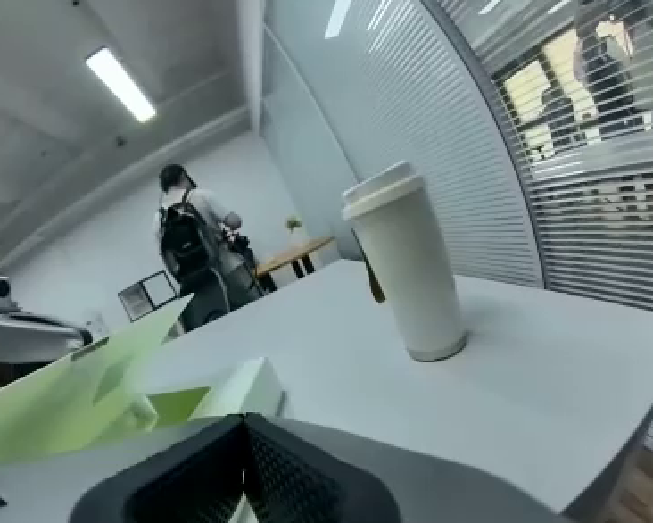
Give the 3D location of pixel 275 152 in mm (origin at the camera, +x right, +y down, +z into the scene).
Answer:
(-596, -1402, 3320)

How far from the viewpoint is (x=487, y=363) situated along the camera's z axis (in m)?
0.251

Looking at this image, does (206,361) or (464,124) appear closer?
(206,361)

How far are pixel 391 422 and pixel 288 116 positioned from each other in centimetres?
252.5

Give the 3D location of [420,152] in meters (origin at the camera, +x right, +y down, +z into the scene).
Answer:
(0.392, -0.437, 1.101)

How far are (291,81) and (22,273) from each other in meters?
5.194

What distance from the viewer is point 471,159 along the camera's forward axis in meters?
0.879

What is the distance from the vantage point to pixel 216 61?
10.139ft

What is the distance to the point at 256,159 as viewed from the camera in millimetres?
3648

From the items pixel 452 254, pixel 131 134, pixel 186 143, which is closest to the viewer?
pixel 452 254

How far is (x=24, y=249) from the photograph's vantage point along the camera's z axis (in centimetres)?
246.8

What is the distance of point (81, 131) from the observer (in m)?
2.575

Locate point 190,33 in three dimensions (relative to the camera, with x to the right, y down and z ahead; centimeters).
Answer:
(-138.5, -276.2, 240.2)

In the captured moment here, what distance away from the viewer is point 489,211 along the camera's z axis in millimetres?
908

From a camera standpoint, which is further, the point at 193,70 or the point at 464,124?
the point at 193,70

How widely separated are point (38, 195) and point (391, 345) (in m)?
4.354

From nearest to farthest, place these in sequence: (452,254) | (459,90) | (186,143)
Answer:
(459,90)
(452,254)
(186,143)

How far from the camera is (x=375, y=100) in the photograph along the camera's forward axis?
3.842 feet

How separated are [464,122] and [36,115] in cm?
404.6

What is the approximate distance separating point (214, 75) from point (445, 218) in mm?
3284

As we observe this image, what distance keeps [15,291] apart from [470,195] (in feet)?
20.060

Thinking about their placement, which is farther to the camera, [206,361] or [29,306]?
[29,306]

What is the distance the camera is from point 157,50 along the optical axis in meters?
2.352
